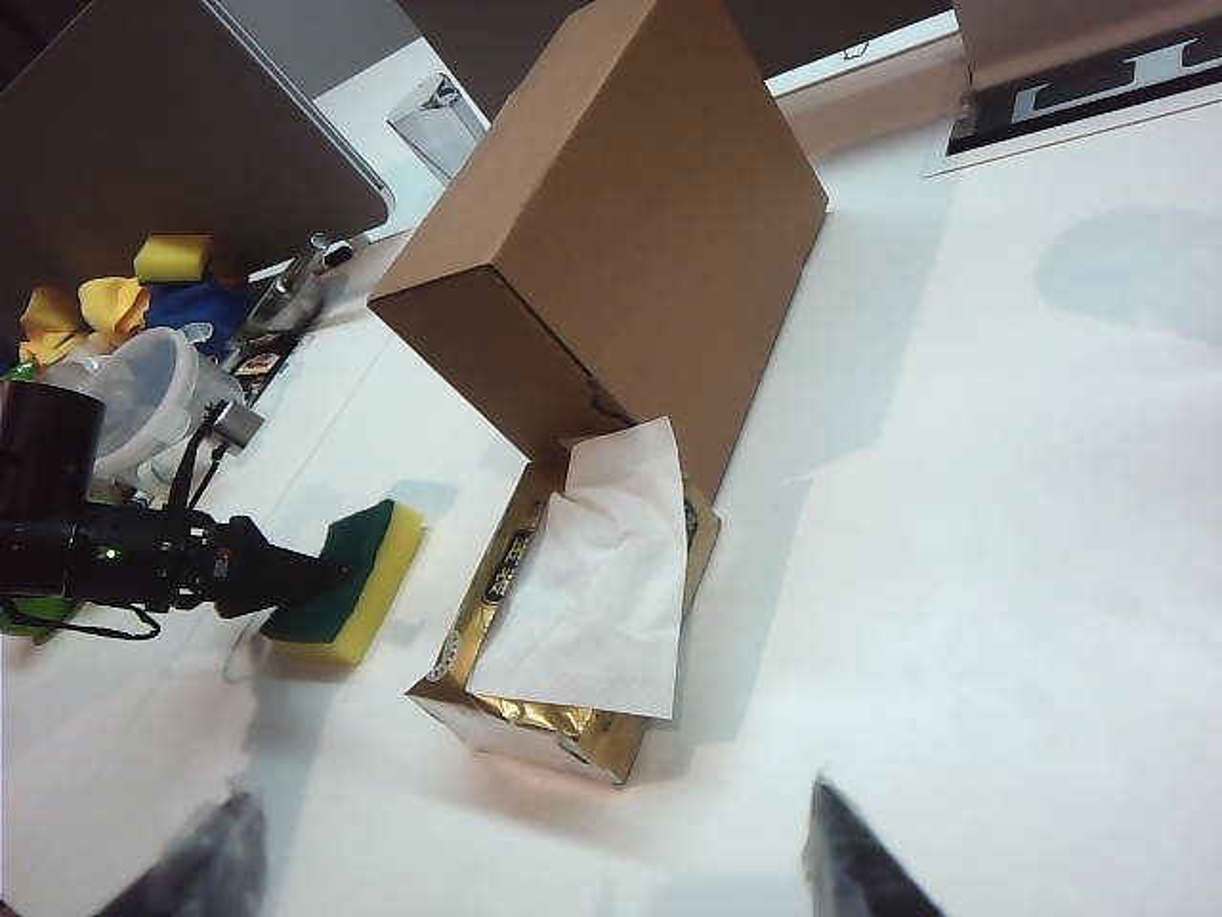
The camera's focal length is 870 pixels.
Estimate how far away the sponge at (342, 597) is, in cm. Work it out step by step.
Actual span ≈ 11.0 cm
Edge pixels: (302, 657), (404, 506)
Span in the image = √((404 − 302)² + (657 − 506)²) = 182 px
Distance from the camera = focal length × actual span ÷ span in the image = 870 × 11.0 ÷ 182 = 52.6 cm
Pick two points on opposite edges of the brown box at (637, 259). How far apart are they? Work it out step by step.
Actual span ≈ 24.4 cm
Edge pixels: (511, 439), (762, 83)
Span in the image = √((762 − 511)² + (439 − 83)²) = 436 px
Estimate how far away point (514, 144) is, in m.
0.411
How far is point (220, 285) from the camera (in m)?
1.035
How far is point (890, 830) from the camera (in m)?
0.296
